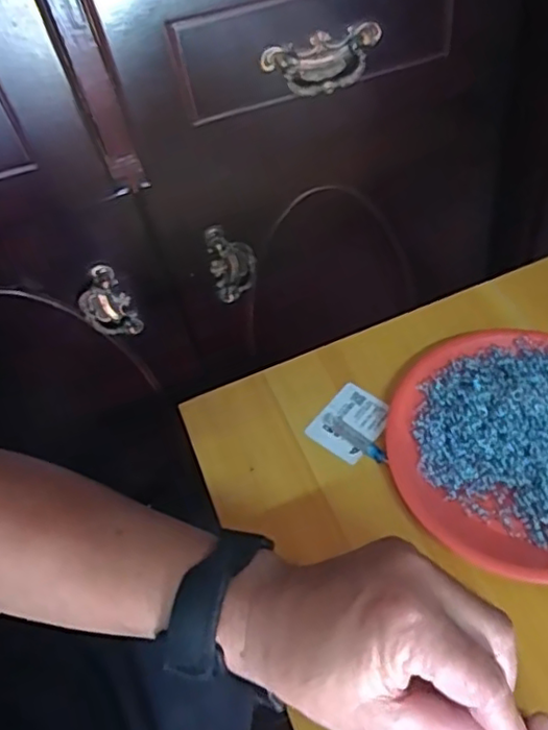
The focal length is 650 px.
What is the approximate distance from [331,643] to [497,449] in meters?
0.216

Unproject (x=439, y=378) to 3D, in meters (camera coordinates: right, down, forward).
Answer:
(0.128, 0.009, 0.490)

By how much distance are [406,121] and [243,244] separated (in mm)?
176

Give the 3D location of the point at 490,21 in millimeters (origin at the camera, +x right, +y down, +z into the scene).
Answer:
(163, -259, 458)

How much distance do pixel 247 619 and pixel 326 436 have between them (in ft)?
0.672

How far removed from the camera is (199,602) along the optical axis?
32.0 centimetres

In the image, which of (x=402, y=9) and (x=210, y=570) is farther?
(x=402, y=9)

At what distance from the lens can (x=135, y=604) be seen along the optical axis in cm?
33.3

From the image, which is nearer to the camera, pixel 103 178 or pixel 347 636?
pixel 347 636

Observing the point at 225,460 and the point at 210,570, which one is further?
the point at 225,460

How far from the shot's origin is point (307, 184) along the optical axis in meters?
0.547

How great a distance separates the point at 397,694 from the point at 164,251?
0.392 meters

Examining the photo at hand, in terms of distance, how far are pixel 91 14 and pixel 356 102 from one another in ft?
0.644

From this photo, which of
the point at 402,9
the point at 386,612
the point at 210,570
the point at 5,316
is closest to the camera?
the point at 386,612

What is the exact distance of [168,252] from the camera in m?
0.563

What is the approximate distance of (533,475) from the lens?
434mm

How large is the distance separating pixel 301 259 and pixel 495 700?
41.4cm

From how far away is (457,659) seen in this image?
27.2cm

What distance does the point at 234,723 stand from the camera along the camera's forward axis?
1.682ft

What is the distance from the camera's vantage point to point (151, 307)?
1.962 ft

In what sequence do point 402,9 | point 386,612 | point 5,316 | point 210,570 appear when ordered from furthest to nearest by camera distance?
point 5,316
point 402,9
point 210,570
point 386,612

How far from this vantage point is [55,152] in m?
0.451

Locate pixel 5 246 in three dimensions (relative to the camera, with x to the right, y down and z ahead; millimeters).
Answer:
(-198, -90, 497)
